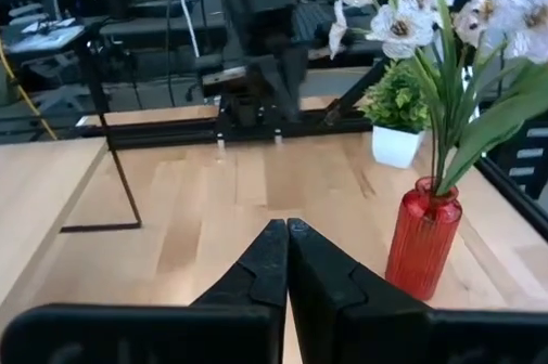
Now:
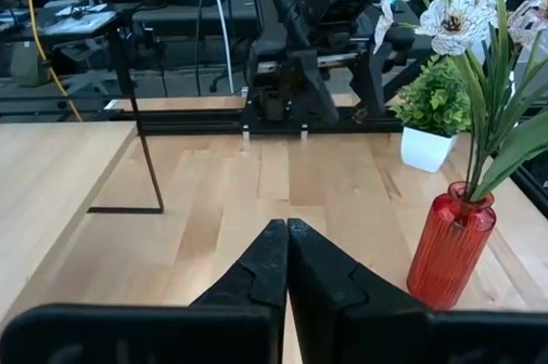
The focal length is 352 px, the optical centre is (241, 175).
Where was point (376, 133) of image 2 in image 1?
[347, 134]
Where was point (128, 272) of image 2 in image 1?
[108, 290]
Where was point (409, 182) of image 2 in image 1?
[382, 180]
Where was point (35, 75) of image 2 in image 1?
[4, 94]
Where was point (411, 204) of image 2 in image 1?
[385, 201]
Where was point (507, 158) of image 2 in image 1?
[466, 152]
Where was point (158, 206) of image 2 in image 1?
[136, 221]
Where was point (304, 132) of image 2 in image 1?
[278, 137]
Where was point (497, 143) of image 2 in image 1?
[456, 138]
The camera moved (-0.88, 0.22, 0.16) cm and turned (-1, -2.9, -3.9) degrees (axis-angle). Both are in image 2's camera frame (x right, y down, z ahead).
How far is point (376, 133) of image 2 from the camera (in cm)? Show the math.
In image 1: (347, 134)
Lens distortion: small
Without the rotation = (347, 134) rotated by (1, 2.9, 3.9) degrees = (370, 135)
Shift in x = 370 - 376 = -6 px, too small to triangulate
Depth by eye ~ 64.4 cm
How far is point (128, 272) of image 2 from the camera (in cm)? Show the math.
In image 1: (108, 290)
Lens distortion: small
Without the rotation = (108, 290) rotated by (1, 2.9, 3.9) degrees = (122, 273)
Shift in x = 122 - 128 = -6 px, too small to triangulate
Depth by eye ~ 42.0 cm
